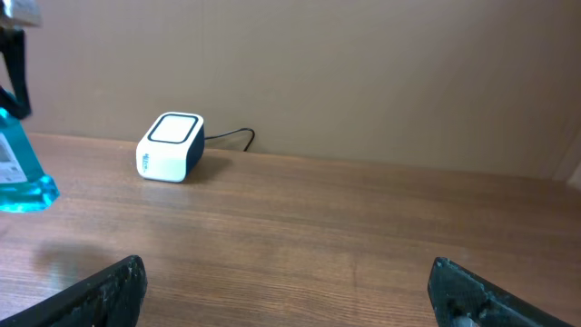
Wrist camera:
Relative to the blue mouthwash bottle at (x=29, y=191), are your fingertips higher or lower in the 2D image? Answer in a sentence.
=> In the 2D image, the fingertips appear lower than the blue mouthwash bottle at (x=29, y=191).
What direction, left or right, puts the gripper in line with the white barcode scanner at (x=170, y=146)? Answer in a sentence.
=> To reach the white barcode scanner at (x=170, y=146), the hand has to go left.
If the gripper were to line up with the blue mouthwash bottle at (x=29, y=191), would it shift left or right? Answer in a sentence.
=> The blue mouthwash bottle at (x=29, y=191) is positioned to the gripper's left.
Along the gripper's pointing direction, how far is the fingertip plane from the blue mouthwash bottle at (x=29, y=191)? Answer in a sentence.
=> Looking down the gripper's axis, the fingertips are behind the blue mouthwash bottle at (x=29, y=191) by 19.0 centimetres.
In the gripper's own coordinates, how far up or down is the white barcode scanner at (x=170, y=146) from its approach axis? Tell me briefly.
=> The gripper should go 11.0 centimetres down.
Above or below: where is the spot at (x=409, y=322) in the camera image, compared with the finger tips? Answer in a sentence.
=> In the camera image, the spot at (x=409, y=322) is below the finger tips.
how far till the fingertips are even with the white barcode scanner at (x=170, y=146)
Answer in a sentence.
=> The along-axis distance from the fingertips to the white barcode scanner at (x=170, y=146) works out to 38.7 centimetres.
